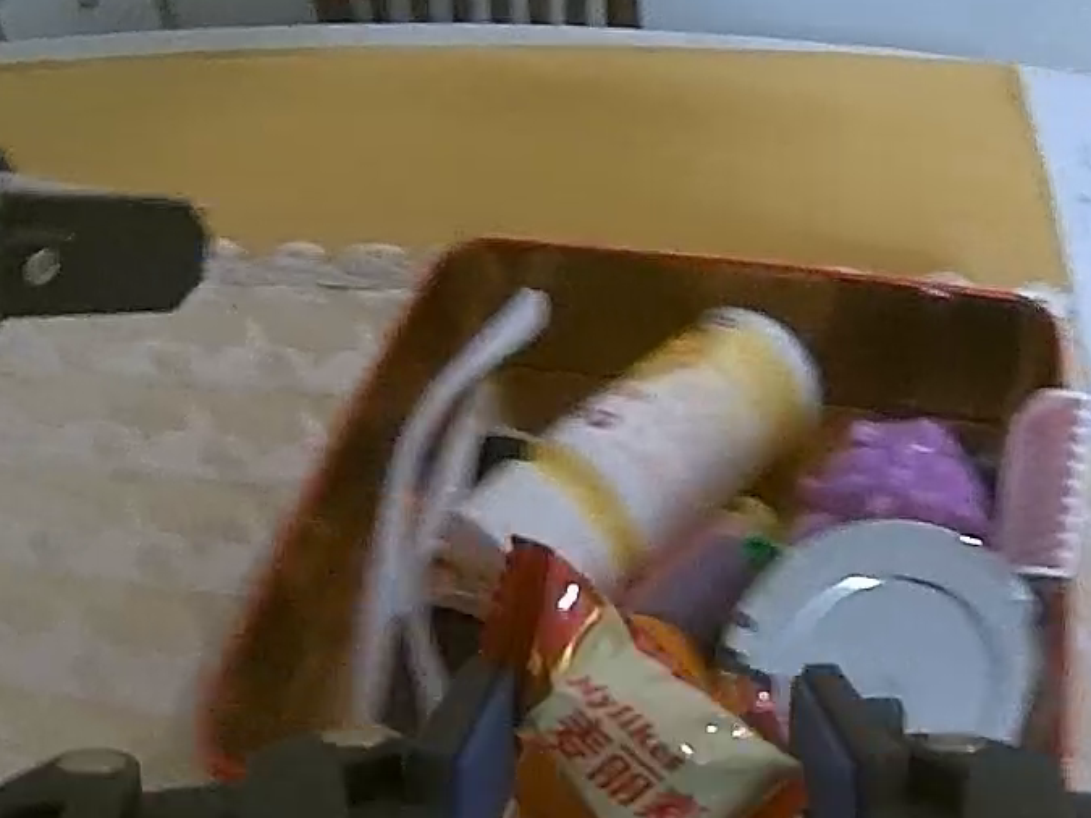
Q: The white bottle located at <707, 409> width (centimetres)? Just the number.
A: 4.3
Q: Along whichever side is longest, how long is the white bottle located at <707, 409> (centimetres)? Just the number.
A: 11.1
Q: Tell me how far into the scene the purple toy located at <896, 468> sits, measured from the camera. Measure in centimetres. Just the number.
A: 29.6
